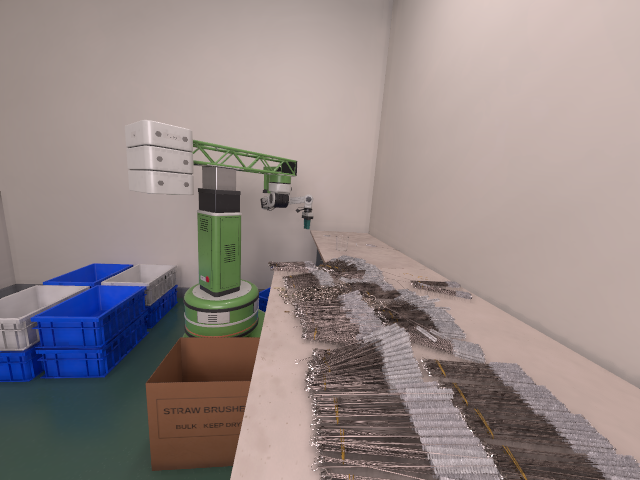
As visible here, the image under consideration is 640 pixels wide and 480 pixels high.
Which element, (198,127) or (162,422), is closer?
(162,422)

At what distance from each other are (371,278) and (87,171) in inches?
98.81

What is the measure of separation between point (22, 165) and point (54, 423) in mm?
2098

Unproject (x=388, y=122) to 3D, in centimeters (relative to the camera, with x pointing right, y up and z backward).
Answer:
(56.8, 97.4, -207.2)

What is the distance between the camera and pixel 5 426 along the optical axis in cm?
106.8

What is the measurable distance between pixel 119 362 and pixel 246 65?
2319 millimetres

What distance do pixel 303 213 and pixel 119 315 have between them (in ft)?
4.373

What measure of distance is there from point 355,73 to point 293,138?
2.527ft

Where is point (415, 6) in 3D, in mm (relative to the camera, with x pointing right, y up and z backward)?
(644, 1575, -1685)

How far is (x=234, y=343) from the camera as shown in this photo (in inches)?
46.24

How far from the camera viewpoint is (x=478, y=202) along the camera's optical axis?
40.79 inches

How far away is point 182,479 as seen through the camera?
3.029 feet

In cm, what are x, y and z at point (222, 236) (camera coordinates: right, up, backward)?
(-48.8, 1.8, -125.1)

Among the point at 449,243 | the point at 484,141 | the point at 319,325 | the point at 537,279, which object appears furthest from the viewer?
the point at 449,243

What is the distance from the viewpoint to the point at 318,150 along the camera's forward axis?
2.258 m

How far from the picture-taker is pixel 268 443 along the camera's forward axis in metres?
0.356

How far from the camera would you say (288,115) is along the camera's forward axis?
2.173m

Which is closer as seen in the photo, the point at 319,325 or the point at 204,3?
the point at 319,325

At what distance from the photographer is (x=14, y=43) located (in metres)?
1.866

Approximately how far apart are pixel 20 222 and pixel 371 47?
3323 millimetres

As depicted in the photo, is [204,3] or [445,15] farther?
[204,3]

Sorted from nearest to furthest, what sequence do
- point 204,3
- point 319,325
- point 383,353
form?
point 383,353, point 319,325, point 204,3

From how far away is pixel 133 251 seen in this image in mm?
2251
